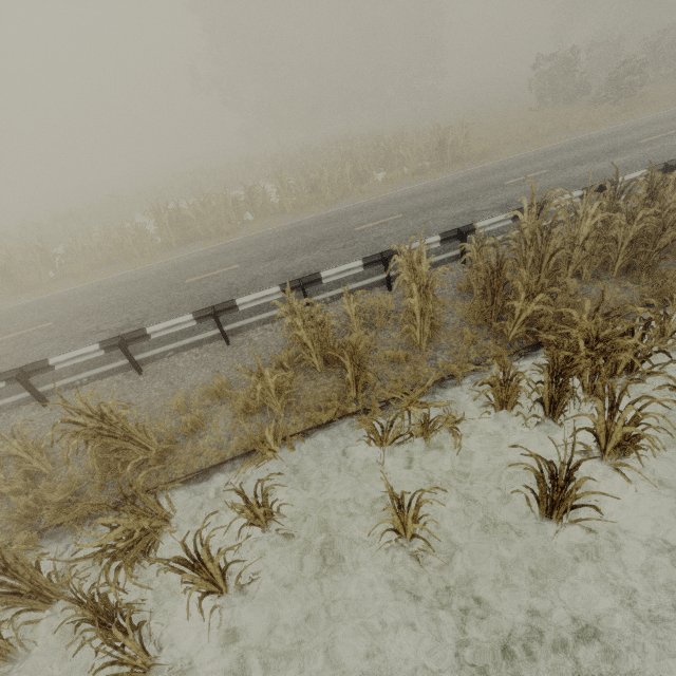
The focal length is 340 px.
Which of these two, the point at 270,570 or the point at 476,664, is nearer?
the point at 476,664

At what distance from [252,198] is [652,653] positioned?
17.9m

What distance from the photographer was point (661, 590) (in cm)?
357

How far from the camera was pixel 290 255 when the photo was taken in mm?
10867

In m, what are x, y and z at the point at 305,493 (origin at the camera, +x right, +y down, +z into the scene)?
(-0.50, 2.43, 5.27)

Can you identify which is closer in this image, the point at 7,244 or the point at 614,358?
the point at 614,358

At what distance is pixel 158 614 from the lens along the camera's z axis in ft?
14.4

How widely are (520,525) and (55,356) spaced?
8.97 metres

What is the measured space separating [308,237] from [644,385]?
387 inches

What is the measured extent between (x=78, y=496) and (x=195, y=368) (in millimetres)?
2912

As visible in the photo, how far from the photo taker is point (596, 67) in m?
27.0

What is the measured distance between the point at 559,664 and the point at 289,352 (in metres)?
5.30

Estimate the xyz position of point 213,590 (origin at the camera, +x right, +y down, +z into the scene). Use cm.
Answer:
(-141, 288, 385)

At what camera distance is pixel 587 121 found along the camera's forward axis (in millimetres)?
18125

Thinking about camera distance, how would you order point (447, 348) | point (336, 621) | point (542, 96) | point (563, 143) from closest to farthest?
point (336, 621)
point (447, 348)
point (563, 143)
point (542, 96)

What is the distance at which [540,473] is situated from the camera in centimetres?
360

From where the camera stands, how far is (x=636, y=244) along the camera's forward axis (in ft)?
21.4

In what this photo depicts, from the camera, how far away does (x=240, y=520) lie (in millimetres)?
5121

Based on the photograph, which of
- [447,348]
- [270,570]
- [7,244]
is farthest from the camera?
[7,244]

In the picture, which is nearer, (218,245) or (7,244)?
(218,245)
